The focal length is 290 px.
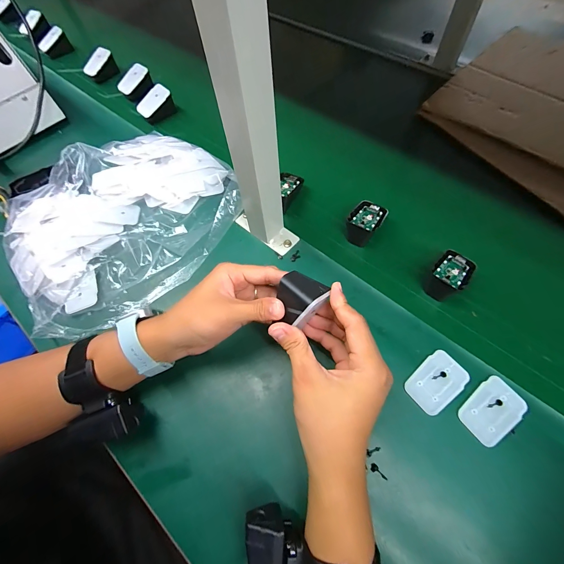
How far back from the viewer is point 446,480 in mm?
286

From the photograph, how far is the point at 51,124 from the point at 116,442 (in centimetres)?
60.8

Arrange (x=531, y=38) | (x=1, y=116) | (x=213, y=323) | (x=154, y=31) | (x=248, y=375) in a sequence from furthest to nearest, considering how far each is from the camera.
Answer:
(x=154, y=31)
(x=531, y=38)
(x=1, y=116)
(x=248, y=375)
(x=213, y=323)

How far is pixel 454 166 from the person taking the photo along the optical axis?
48.2 centimetres

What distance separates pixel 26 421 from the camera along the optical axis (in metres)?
0.286

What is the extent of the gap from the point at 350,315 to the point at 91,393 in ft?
0.867

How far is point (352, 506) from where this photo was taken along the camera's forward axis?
0.213 m

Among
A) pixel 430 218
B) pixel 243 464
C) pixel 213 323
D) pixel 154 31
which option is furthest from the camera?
pixel 154 31

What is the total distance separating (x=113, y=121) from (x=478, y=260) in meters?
0.701

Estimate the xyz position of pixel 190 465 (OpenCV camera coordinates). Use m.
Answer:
(-0.097, 0.195, 0.306)

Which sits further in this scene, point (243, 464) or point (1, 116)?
point (1, 116)

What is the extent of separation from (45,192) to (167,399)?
0.371 meters

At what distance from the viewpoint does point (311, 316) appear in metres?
0.301

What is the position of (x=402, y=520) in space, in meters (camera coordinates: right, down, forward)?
(0.115, 0.228, 0.276)

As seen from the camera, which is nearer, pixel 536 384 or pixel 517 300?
pixel 536 384

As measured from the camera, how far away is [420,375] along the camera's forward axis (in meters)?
0.327

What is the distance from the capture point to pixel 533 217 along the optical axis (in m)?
0.421

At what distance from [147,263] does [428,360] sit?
0.390m

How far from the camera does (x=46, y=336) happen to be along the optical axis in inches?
14.15

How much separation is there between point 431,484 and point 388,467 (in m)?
0.043

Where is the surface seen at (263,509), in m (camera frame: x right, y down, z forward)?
(-0.015, 0.188, 0.239)

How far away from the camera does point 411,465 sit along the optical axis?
29.5cm

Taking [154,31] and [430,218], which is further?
[154,31]
